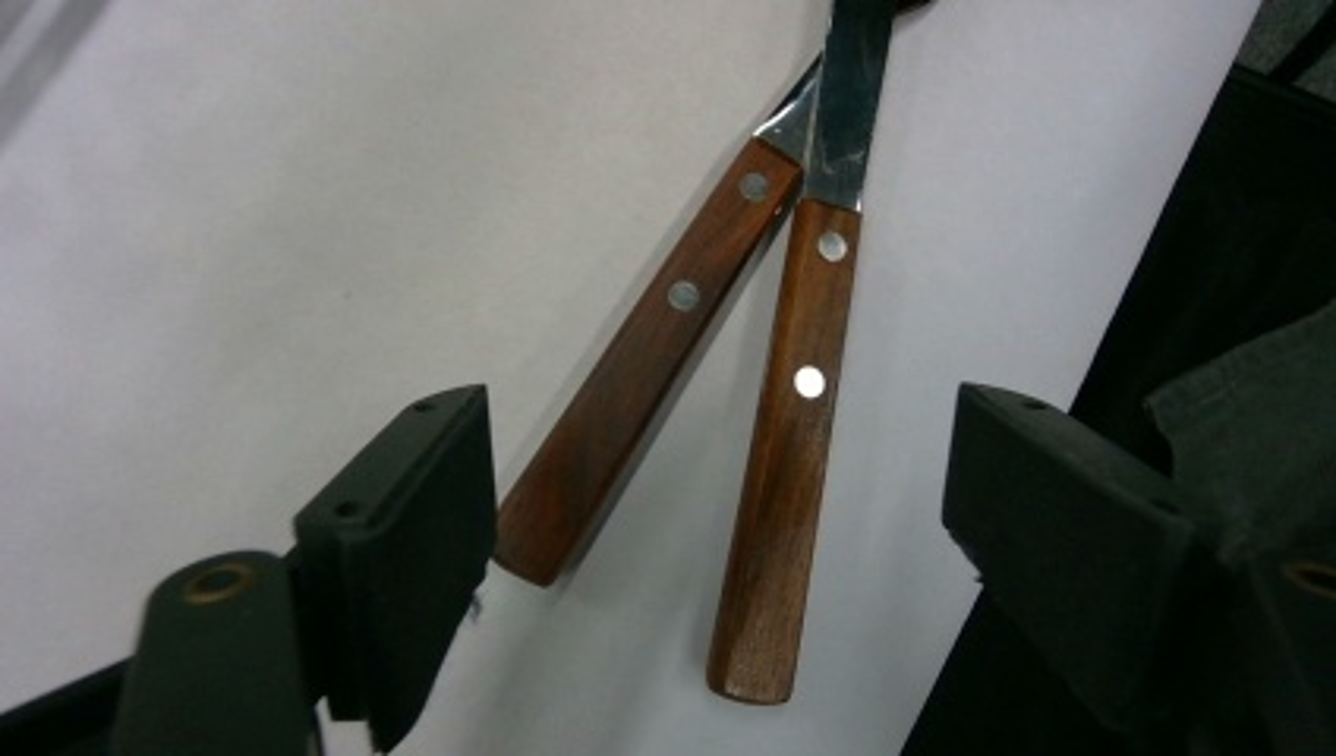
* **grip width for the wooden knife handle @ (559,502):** 15 millimeters
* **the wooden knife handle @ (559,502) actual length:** 98 millimeters
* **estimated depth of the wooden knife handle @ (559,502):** 129 millimeters
